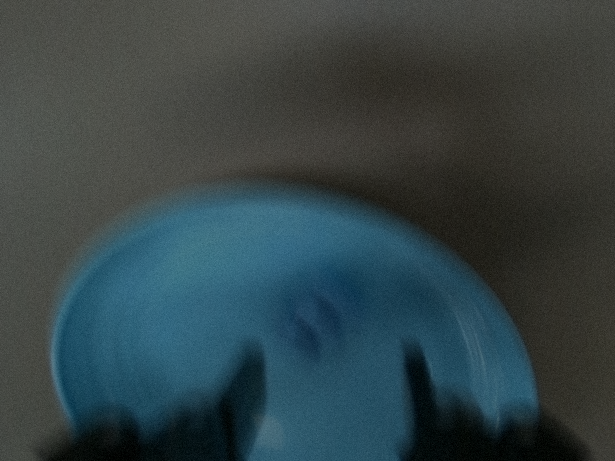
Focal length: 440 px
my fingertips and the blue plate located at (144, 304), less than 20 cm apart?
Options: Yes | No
Yes
